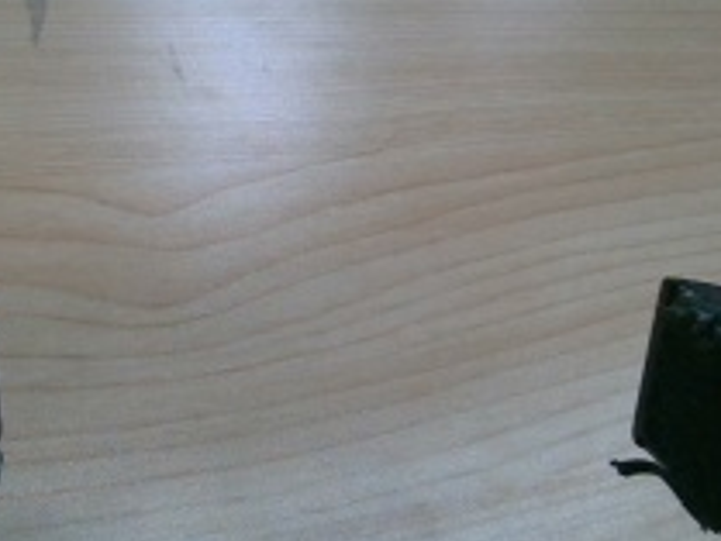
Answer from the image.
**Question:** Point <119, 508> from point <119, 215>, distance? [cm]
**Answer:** 6.5 cm

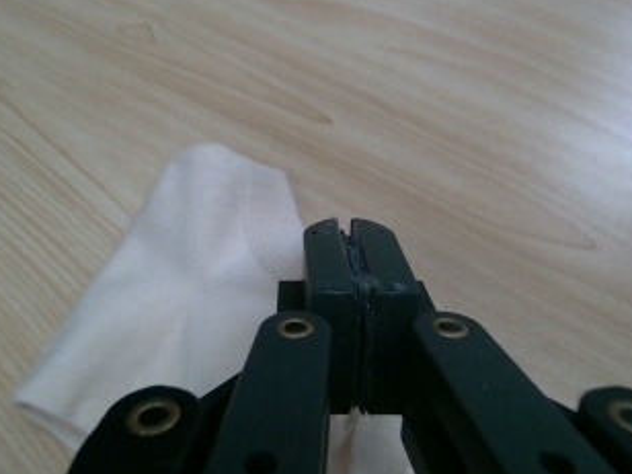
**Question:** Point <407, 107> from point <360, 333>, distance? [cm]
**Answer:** 11.3 cm

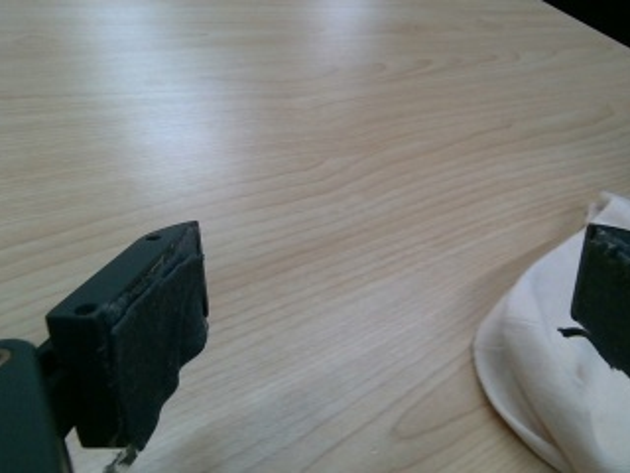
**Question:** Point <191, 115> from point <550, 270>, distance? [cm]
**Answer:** 19.4 cm

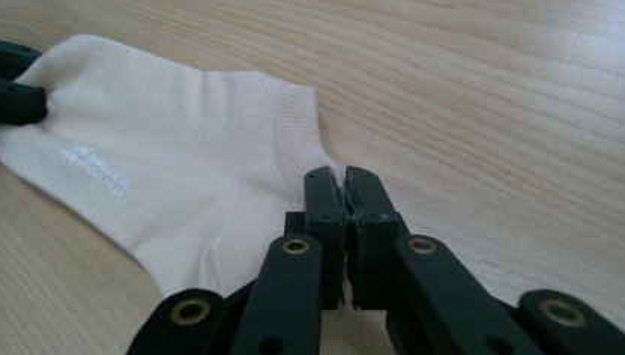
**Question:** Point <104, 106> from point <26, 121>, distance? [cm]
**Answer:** 4.4 cm

